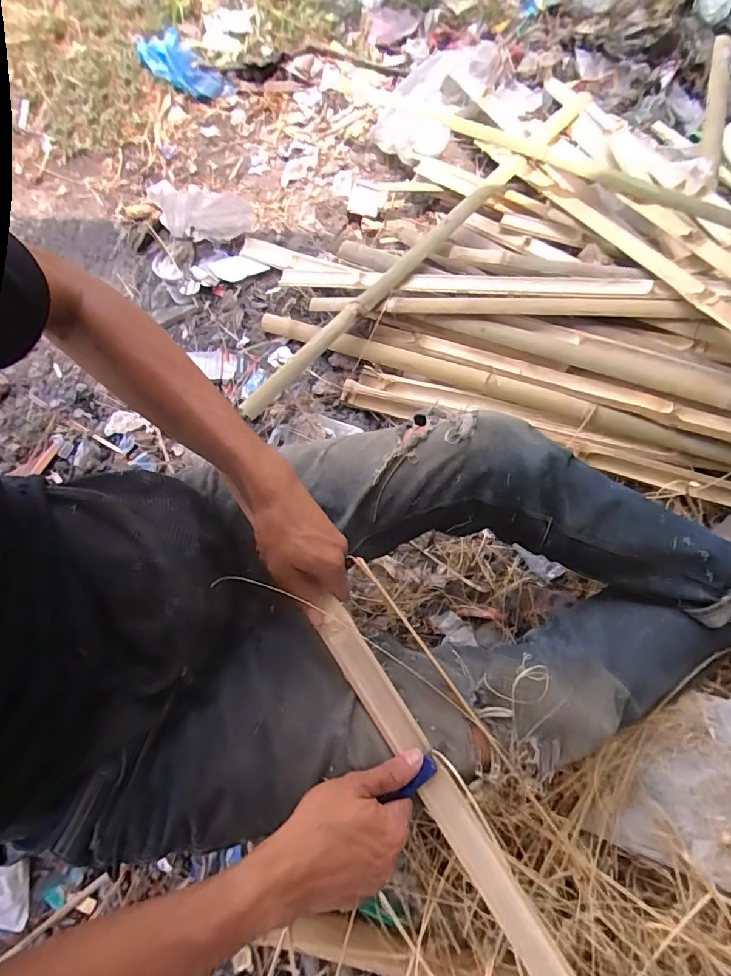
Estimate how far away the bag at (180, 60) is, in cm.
109.8
